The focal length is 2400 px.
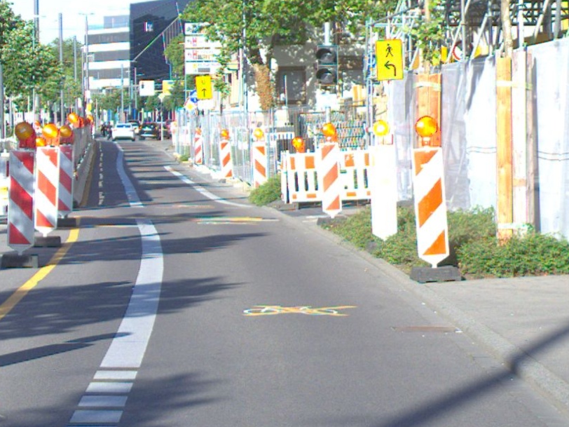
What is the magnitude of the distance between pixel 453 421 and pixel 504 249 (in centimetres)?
1118

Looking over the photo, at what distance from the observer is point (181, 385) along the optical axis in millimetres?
13779

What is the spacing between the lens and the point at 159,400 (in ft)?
43.3

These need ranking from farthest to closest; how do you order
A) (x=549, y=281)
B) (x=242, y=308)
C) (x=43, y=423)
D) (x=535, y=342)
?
(x=549, y=281) → (x=242, y=308) → (x=535, y=342) → (x=43, y=423)

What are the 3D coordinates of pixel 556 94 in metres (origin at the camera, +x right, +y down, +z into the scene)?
(2.88, -1.26, 25.43)

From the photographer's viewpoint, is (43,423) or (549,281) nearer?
(43,423)

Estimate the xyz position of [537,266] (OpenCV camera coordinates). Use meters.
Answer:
(2.42, 0.50, 23.07)

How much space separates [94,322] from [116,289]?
3.51 m

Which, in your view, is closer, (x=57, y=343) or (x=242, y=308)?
(x=57, y=343)

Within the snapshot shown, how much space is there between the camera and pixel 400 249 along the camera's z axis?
91.3 feet

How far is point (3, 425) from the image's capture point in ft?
39.7

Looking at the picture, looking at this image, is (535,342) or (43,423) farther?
(535,342)

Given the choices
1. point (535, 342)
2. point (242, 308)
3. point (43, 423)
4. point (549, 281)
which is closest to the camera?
point (43, 423)

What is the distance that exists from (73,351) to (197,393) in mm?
2496

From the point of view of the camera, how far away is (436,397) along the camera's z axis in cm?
1345

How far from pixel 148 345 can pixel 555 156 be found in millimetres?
9774

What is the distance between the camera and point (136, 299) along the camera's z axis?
20.6m

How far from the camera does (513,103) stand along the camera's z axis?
2887cm

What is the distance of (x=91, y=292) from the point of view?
2170cm

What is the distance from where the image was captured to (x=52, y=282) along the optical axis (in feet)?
74.2

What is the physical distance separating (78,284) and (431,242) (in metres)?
4.84

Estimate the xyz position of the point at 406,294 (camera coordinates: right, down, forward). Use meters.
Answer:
(1.09, 0.72, 21.48)

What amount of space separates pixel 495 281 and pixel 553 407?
28.9ft
